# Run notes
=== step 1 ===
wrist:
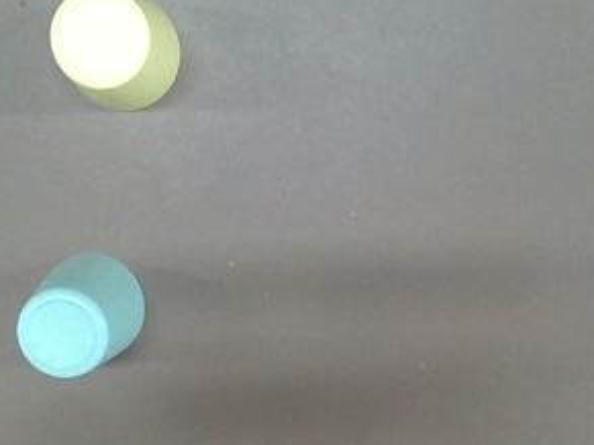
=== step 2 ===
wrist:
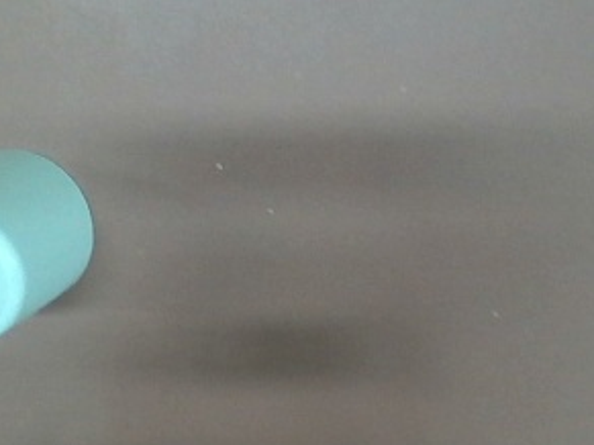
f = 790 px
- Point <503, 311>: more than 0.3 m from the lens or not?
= Yes.
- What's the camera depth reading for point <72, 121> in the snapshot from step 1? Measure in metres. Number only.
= 0.538
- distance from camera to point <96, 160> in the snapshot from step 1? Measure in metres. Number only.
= 0.541
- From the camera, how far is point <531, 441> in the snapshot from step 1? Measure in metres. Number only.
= 0.571
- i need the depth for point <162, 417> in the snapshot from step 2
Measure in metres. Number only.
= 0.402
